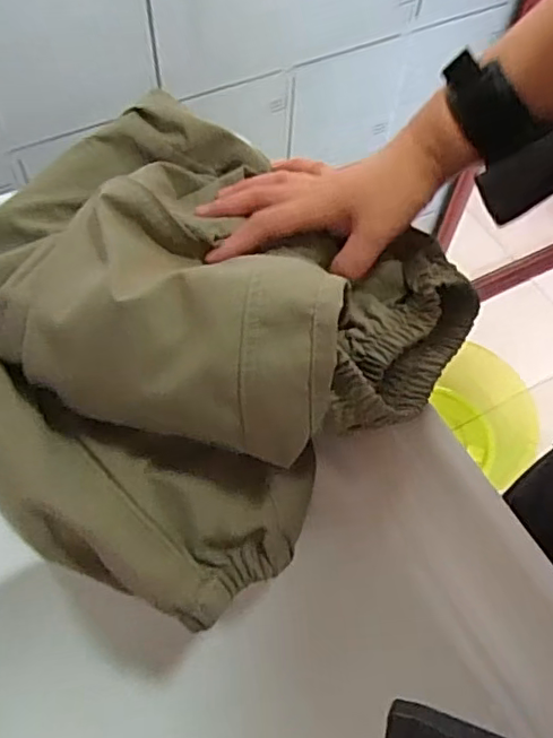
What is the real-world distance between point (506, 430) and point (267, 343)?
3.682 ft

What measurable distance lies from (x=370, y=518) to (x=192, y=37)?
49.5 centimetres

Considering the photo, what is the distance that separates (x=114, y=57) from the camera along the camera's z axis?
24.35 inches

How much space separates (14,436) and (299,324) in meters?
0.195

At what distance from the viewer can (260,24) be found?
660 mm

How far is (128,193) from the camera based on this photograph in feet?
1.404

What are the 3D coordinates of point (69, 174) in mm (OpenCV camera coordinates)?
(-149, -140, 471)

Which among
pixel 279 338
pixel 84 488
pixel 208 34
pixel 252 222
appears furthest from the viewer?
pixel 208 34

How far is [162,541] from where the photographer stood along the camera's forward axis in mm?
396

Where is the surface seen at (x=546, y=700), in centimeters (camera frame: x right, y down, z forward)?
(14.7, 18.0, 34.0)

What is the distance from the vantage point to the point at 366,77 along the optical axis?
772 mm

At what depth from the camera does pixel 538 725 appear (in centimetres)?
33.4

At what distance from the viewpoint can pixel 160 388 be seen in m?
0.356

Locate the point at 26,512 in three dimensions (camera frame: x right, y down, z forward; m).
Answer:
(-0.150, 0.087, 0.388)

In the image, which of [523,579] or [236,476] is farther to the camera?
[236,476]

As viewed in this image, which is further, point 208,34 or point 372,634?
point 208,34

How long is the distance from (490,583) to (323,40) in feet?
1.935

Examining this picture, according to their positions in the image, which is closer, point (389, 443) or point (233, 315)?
point (233, 315)

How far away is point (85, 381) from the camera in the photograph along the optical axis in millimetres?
373

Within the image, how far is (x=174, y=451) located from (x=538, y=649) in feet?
0.819

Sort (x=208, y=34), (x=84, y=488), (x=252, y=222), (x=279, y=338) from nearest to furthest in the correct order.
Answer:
(x=279, y=338) < (x=84, y=488) < (x=252, y=222) < (x=208, y=34)

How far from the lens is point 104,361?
1.185ft

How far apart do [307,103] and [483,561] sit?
22.65 inches
